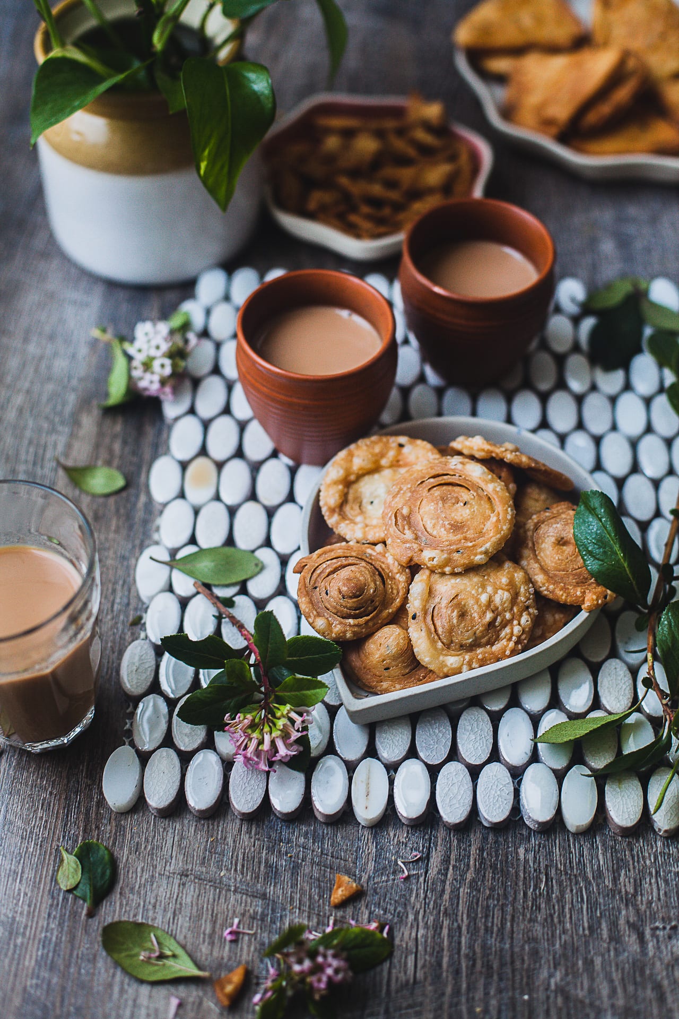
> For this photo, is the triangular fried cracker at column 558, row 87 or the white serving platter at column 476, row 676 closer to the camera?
Pretty sure it's the white serving platter.
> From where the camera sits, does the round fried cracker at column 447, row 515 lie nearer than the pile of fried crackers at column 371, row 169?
Yes.
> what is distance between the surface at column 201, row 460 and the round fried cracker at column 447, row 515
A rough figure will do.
Around 6 inches.
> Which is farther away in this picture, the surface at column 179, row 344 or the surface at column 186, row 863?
Looks like the surface at column 179, row 344.
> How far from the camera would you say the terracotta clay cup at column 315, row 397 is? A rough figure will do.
Roughly 24 inches from the viewpoint.
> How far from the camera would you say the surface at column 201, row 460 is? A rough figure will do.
I'd say 26 inches.
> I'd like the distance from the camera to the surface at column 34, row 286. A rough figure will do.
The camera is 29 inches from the surface at column 34, row 286.
